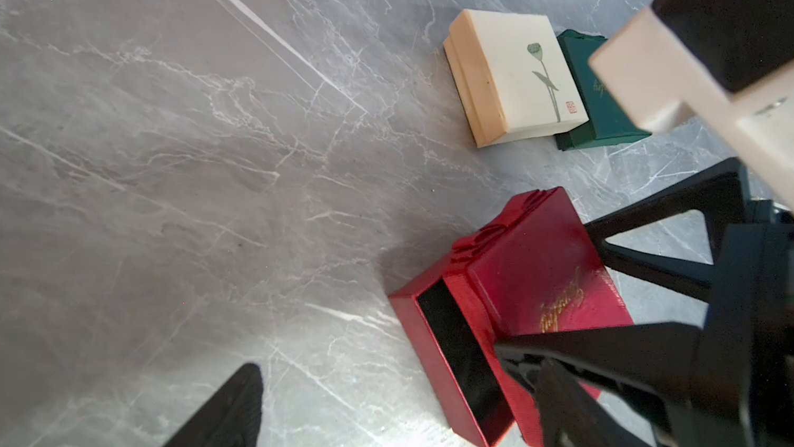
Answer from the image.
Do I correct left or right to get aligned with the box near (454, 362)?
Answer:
Right.
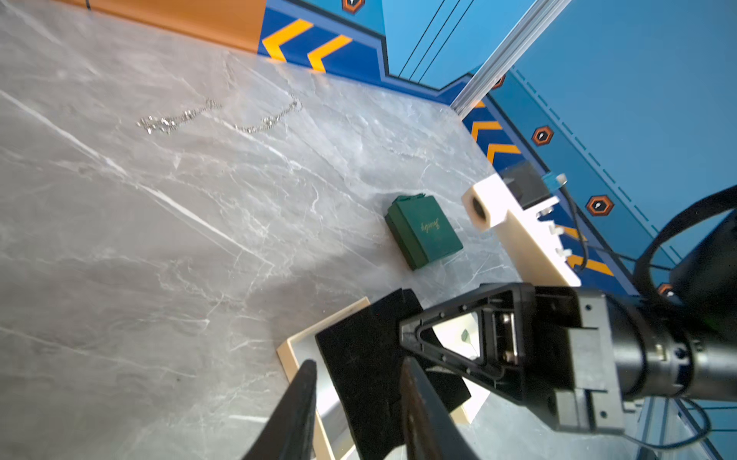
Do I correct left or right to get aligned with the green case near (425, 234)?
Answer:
Right.
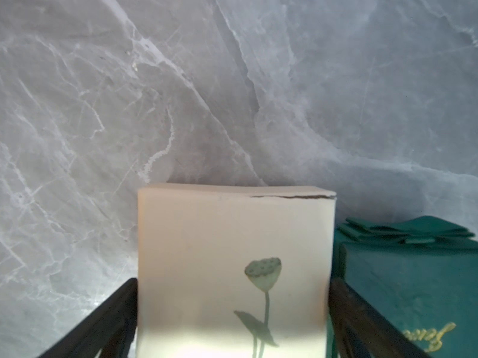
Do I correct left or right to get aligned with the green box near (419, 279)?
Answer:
Right.
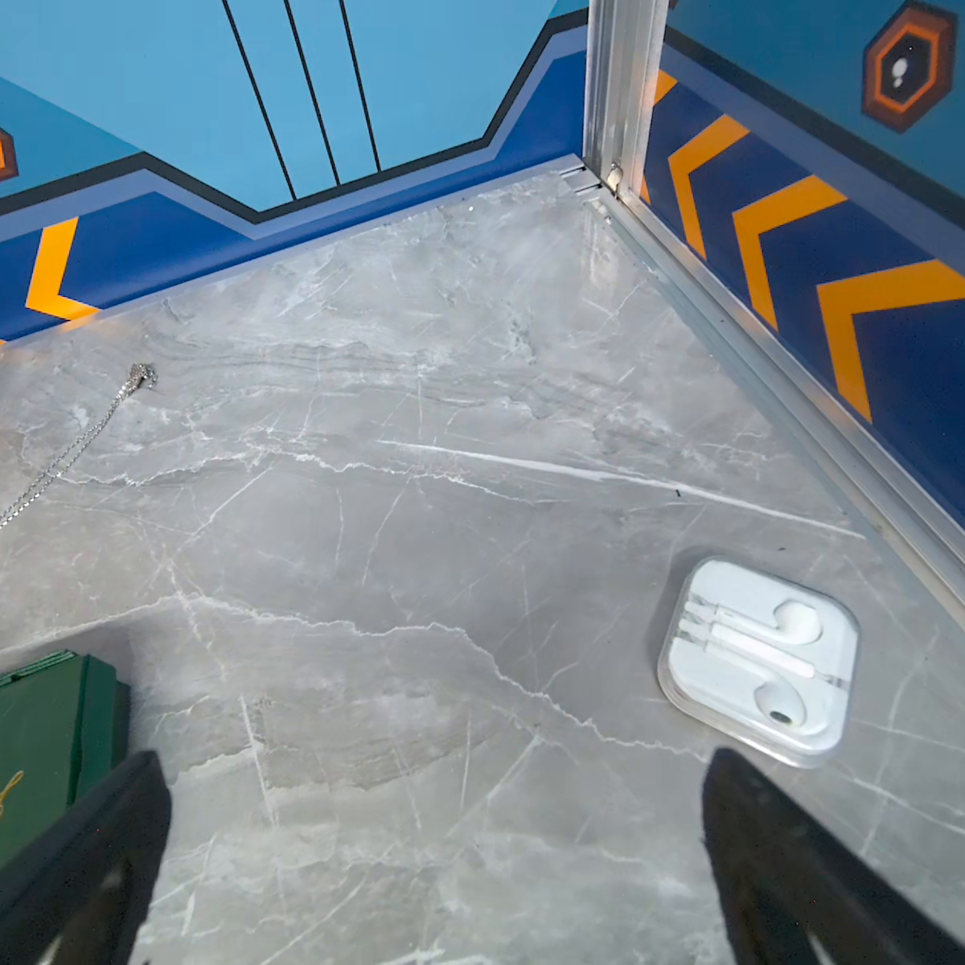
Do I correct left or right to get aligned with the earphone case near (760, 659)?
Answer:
Right.
